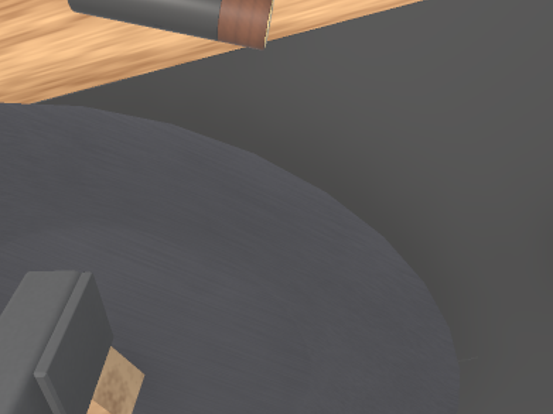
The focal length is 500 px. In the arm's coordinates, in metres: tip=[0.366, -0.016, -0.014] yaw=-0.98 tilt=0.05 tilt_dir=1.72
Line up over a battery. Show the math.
Battery: pixel (169, 2)
Going straight down, the gripper lands at: (337, 141)
Offset right in the picture ≈ -0.043 m
Offset up in the picture ≈ 0.046 m
Picture right, in the arm's axes = (cos(yaw), sin(yaw)) = (cos(-0.98), sin(-0.98)) = (0.557, -0.830)
Picture up, in the arm's axes = (-sin(yaw), cos(yaw)) = (0.830, 0.557)
Move = offset right × picture right + offset up × picture up = -0.043 × (0.557, -0.830) + 0.046 × (0.830, 0.557) = (0.014, 0.061) m
Goal = tip + move = (0.366, -0.016) + (0.014, 0.061) = (0.380, 0.045) m
Distance to move = √(0.014² + 0.061²) = 0.063 m
Lined up before moving (within 0.02 m)? 0.063 ≥ 0.02, so no
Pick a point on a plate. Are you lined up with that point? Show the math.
Plate: pixel (190, 287)
Going straight down, the gripper lands at: (337, 141)
Offset right in the picture ≈ -0.053 m
Offset up in the picture ≈ -0.061 m
Picture right, in the arm's axes = (cos(yaw), sin(yaw)) = (cos(-0.98), sin(-0.98)) = (0.557, -0.830)
Picture up, in the arm's axes = (-sin(yaw), cos(yaw)) = (0.830, 0.557)
Move = offset right × picture right + offset up × picture up = -0.053 × (0.557, -0.830) + (-0.061) × (0.830, 0.557) = (-0.080, 0.010) m
Goal = tip + move = (0.366, -0.016) + (-0.080, 0.010) = (0.286, -0.006) m
Distance to move = √((-0.080)² + 0.010²) = 0.081 m
Lined up (within 0.02 m)? 0.081 ≥ 0.02, so no
